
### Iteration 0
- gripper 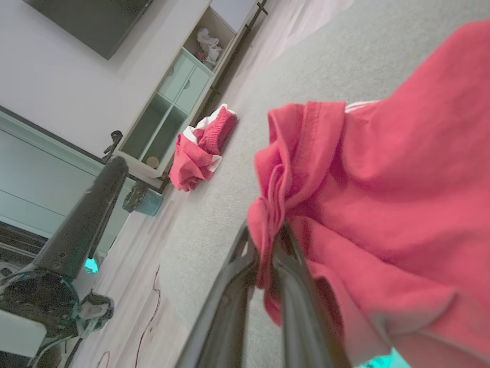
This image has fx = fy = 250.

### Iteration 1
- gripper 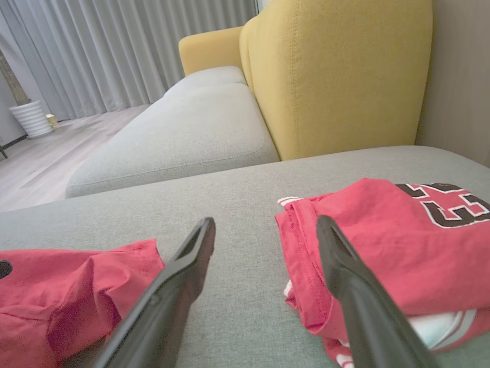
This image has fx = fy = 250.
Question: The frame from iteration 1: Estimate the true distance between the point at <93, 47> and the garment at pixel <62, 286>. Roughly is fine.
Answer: Roughly 4.2 metres.

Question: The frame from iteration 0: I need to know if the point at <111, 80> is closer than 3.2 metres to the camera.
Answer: Yes

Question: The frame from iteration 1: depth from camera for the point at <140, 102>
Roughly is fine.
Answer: I'd say 3.8 metres.

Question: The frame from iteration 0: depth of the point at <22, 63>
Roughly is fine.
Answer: Maybe 2.0 metres.

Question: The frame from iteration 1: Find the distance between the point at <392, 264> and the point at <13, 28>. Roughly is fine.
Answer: I get 4.8 metres.

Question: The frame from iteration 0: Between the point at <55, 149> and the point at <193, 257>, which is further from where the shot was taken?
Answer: The point at <55, 149> is the more distant one.

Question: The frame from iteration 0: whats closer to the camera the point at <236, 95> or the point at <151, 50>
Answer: The point at <236, 95> is the nearer one.

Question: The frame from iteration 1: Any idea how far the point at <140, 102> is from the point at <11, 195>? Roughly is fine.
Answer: Approximately 2.5 metres.

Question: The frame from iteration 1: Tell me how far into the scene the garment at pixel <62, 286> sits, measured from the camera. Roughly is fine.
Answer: Looks like 0.2 metres.

